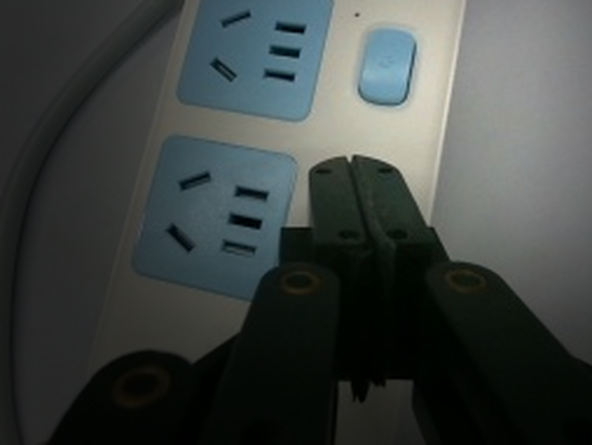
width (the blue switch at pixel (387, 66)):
1.1 centimetres
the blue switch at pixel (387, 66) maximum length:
1.9 centimetres
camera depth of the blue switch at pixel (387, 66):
11.8 centimetres
